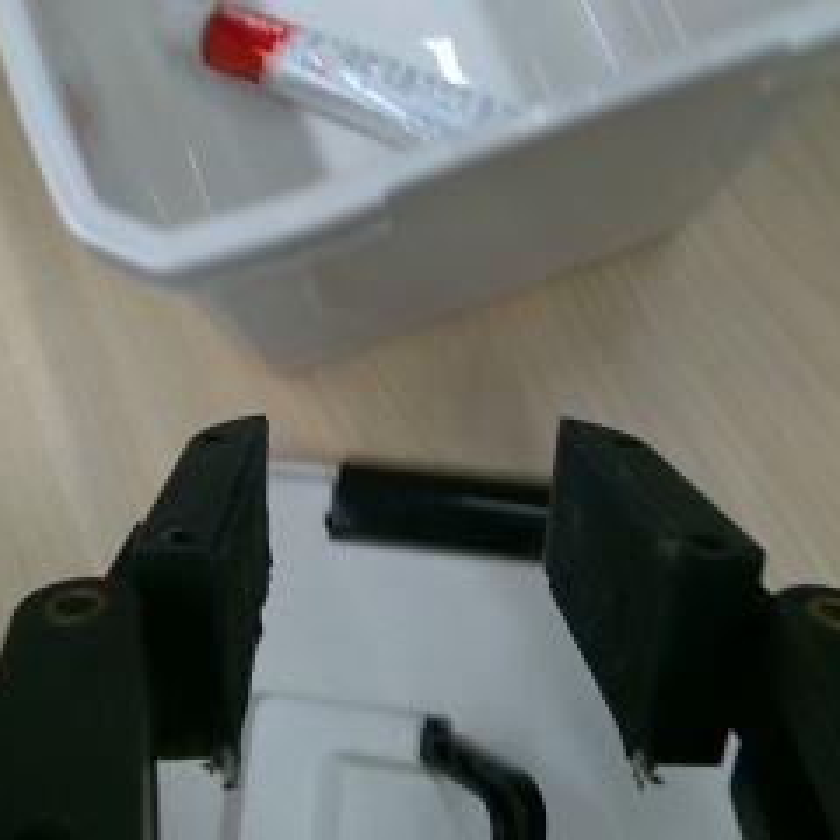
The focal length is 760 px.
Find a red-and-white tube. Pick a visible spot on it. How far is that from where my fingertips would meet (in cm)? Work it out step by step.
Where the fingertips would meet: at (394, 478), depth ≈ 11.2 cm
Red-and-white tube: at (393, 99), depth ≈ 25.0 cm
Forward = object depth - fingertip depth = 25.0 - 11.2 = 13.8 cm
Right of the fingertips ≈ 1.1 cm
Down from the fingertips ≈ -11.5 cm
Total distance = √(forward² + right² + down²) = √(13.8² + 1.1² + (-11.5)²) = 18.0 cm
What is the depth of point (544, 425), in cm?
24.8
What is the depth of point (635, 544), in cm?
7.8
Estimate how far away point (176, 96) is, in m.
0.273
